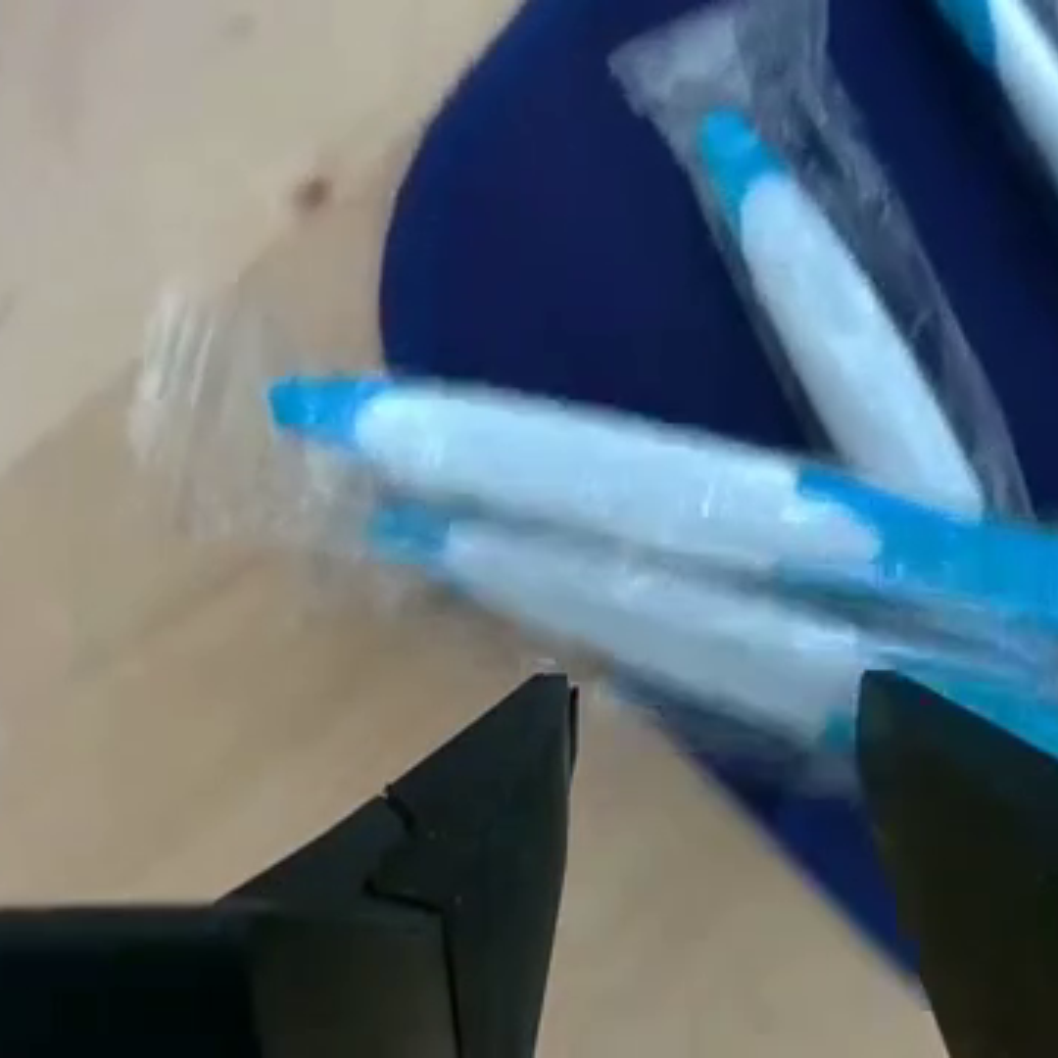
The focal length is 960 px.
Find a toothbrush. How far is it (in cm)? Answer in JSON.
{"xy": [844, 348], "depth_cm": 11.7}
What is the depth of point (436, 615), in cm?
12.2
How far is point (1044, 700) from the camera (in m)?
0.12
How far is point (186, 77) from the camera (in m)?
0.11
